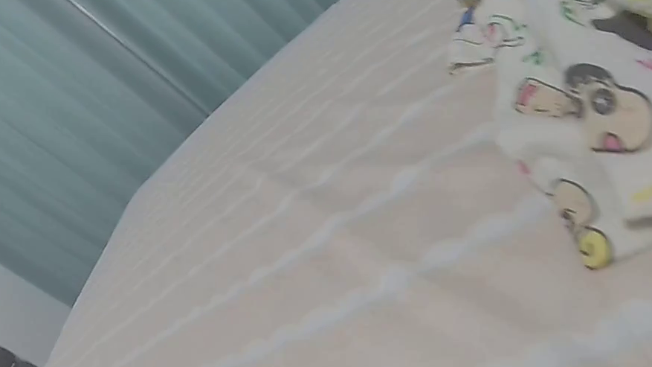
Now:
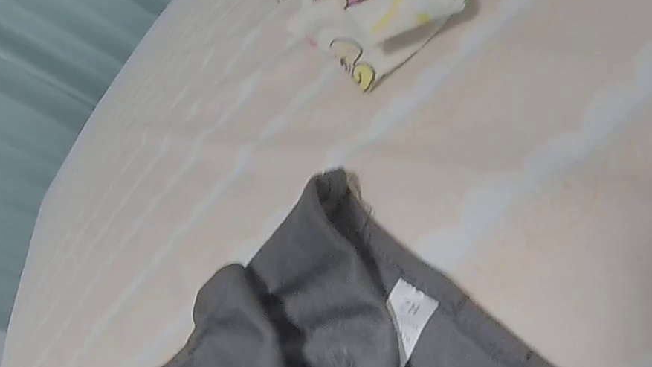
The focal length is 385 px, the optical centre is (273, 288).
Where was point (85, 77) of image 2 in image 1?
[207, 87]
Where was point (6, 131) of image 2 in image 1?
[115, 119]
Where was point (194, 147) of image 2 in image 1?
[323, 228]
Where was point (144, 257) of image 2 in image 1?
[235, 342]
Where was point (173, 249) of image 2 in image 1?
[275, 355]
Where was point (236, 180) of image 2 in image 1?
[378, 309]
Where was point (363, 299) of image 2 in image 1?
out of view
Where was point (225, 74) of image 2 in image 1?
[375, 147]
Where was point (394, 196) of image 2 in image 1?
out of view
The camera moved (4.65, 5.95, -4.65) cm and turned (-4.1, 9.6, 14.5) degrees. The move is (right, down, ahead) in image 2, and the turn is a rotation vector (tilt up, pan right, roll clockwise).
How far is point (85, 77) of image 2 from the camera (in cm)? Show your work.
Same point in image 1: (207, 87)
Lens distortion: too large to triangulate
Estimated depth ≈ 131.1 cm
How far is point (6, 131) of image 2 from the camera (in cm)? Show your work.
Same point in image 1: (115, 119)
Lens distortion: too large to triangulate
Estimated depth ≈ 137.1 cm
